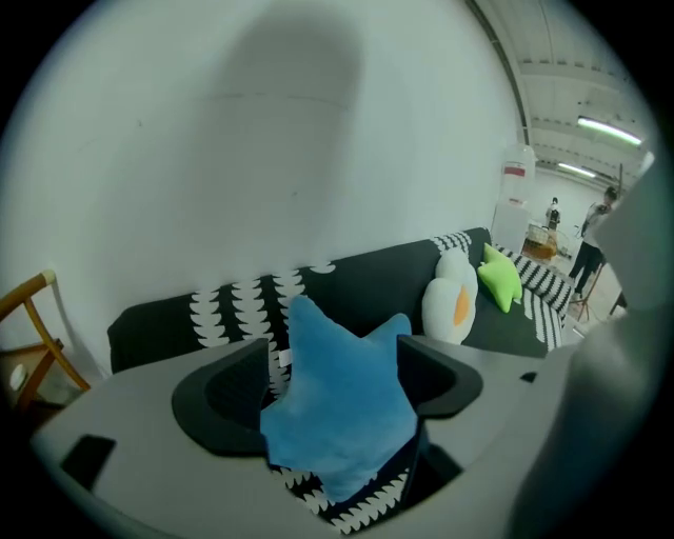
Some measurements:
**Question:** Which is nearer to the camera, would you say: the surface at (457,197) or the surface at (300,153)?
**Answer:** the surface at (300,153)

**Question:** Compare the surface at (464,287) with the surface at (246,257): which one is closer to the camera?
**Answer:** the surface at (246,257)

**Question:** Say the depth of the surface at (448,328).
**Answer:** 34 cm

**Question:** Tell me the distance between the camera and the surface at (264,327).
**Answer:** 22 cm

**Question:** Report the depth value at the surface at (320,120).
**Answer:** 21 cm

